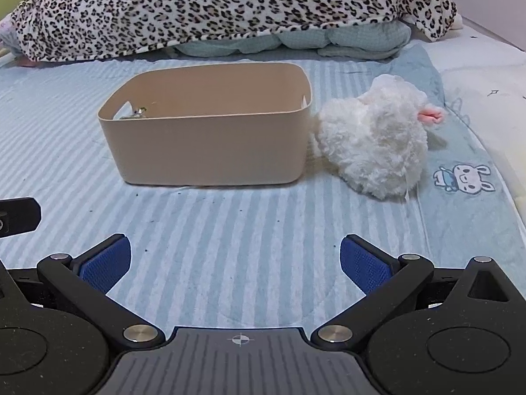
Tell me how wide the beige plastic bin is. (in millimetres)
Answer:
267 millimetres
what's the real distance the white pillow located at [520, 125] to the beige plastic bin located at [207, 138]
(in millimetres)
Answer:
524 millimetres
